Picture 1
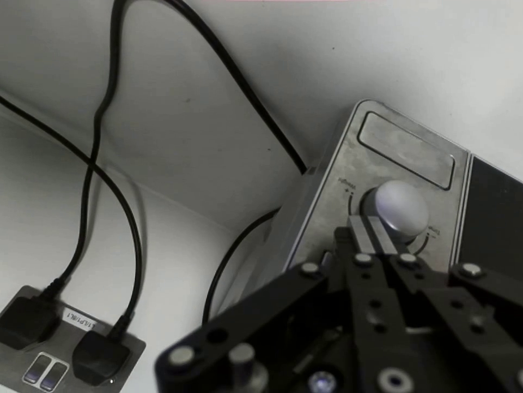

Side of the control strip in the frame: right.
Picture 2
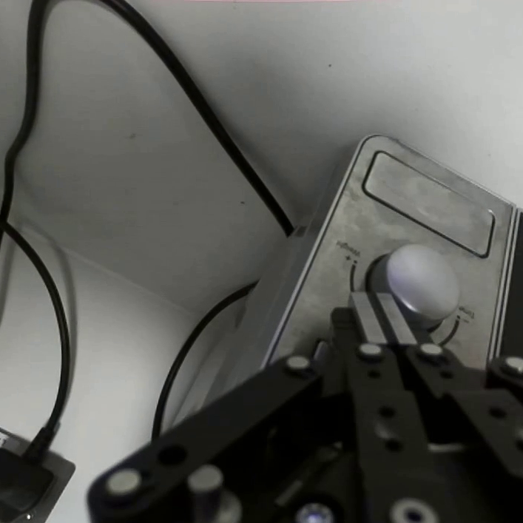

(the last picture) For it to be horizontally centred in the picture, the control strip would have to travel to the left.
